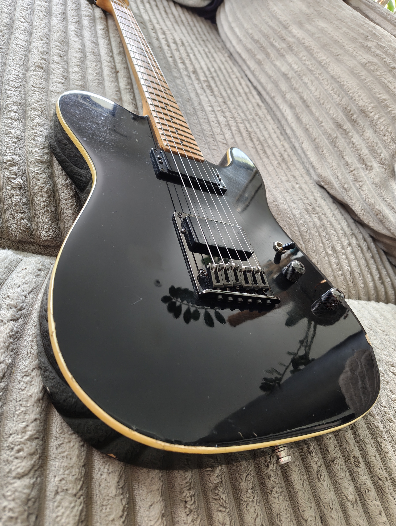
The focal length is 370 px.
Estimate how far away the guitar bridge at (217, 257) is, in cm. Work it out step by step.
Opposite edges: (174, 212), (280, 301)
Real size: about 13.0 cm
Size in pixels = sqrt((280 - 174)^2 + (301 - 212)^2) = 138 px
Depth = focal length * real size / size in pixels = 370 * 13.0 / 138 = 34.9 cm
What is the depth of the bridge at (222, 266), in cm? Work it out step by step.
Opposite edges: (173, 213), (279, 302)
Real size: about 13.0 cm
Size in pixels = sqrt((279 - 173)^2 + (302 - 213)^2) = 138 px
Depth = focal length * real size / size in pixels = 370 * 13.0 / 138 = 34.9 cm
